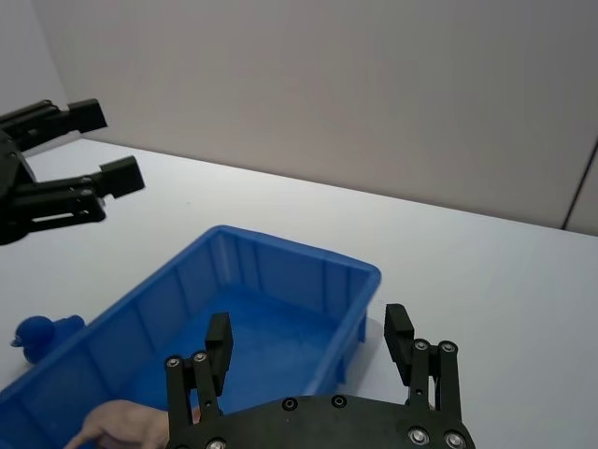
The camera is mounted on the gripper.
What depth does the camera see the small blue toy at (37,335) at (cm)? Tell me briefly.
About 30.8 centimeters from the camera.
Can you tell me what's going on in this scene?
A black two-fingered gripper reaches in from the bottom edge over a white table, where a blue plastic bin holds a pinkish-tan animal figure. A small blue duck-like toy sits to the left of the bin, and another black gripper reaches in from the left. A plain pale wall or panel stands behind the table.
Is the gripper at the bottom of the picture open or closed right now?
The gripper is open, with a wide gap between its two fingers.
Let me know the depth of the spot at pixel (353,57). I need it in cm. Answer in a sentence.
I'd estimate 46.5 centimeters.
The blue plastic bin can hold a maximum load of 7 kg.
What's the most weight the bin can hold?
The bin can hold up to 7 kg.
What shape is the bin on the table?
The bin is rectangular with rounded corners.
